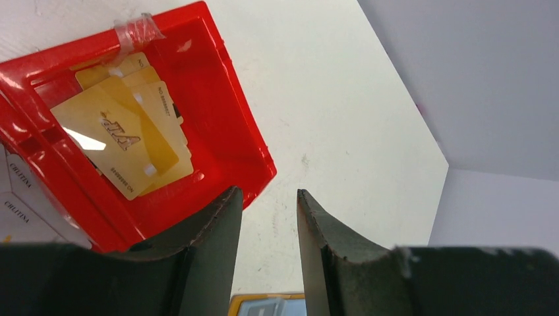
Q: What's the depth of the spot at pixel (423, 16) in this frame?
A: 0.414m
Q: What's the depth of the spot at pixel (147, 103) in this frame?
A: 0.233m
Q: What's the depth of the spot at pixel (286, 182) in this frame?
A: 0.370m
